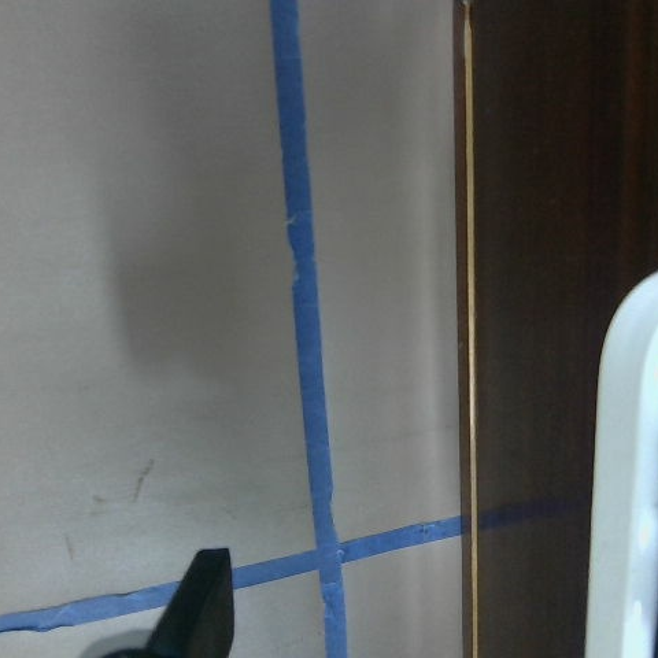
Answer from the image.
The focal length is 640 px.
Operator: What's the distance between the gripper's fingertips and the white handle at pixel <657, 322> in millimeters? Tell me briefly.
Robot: About 82mm from the white handle at pixel <657, 322>.
